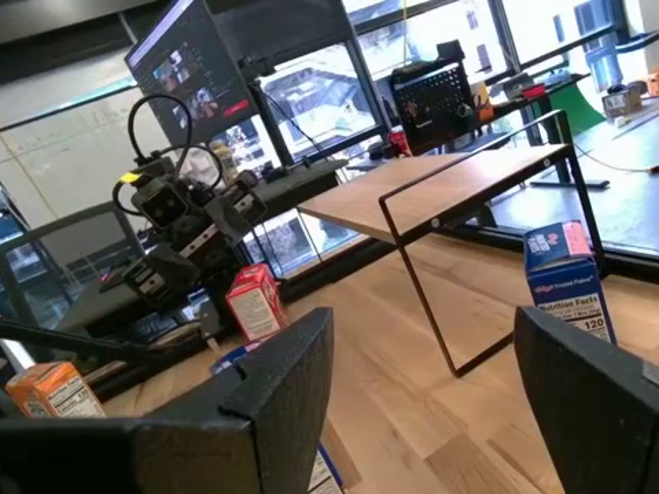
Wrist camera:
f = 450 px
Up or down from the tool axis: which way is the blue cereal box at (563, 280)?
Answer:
Down
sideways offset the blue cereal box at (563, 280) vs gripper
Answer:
Right 9.6 cm
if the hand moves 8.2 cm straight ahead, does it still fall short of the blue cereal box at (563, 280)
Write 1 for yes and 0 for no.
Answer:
1
